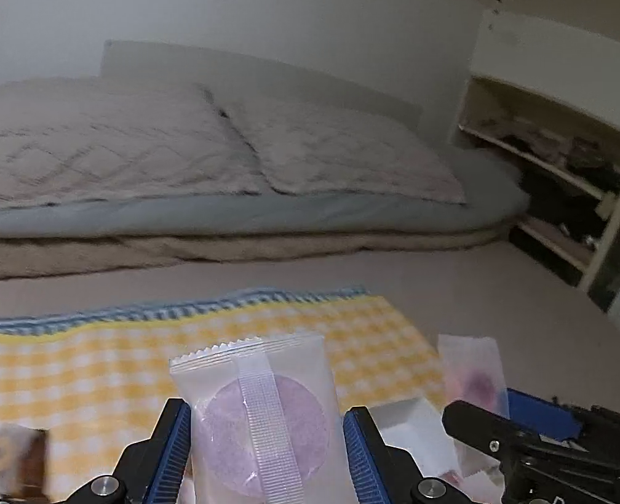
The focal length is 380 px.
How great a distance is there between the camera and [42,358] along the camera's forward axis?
41.1 cm

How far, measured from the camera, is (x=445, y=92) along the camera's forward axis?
1.471m

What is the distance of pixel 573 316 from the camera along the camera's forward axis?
1.042 meters

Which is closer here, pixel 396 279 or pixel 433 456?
pixel 433 456

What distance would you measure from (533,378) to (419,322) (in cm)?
27.2

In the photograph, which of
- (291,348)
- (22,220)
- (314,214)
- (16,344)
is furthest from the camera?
(314,214)

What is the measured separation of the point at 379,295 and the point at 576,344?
0.603 metres

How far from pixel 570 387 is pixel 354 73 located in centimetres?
112.1

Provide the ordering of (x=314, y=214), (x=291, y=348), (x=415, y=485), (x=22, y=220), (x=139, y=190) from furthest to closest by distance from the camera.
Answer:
(x=314, y=214), (x=139, y=190), (x=22, y=220), (x=291, y=348), (x=415, y=485)

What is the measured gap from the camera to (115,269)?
0.663 m

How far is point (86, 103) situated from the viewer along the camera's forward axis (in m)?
0.762

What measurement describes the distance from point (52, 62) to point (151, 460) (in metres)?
1.155

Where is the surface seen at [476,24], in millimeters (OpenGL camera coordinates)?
(720, 973, -1360)

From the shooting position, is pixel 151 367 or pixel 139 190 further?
pixel 139 190

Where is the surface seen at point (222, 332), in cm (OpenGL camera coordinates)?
(-12.5, -11.4, -55.1)

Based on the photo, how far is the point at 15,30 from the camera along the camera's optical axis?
0.728 meters

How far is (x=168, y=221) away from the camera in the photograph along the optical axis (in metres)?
0.707

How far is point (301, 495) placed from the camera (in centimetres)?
10.3

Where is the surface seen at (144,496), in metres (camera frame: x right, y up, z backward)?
(-0.034, -0.051, -0.066)

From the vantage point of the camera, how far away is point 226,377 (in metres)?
0.125

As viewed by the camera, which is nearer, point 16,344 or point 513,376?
point 16,344

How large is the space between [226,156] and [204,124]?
4.44 inches

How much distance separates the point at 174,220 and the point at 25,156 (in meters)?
0.337
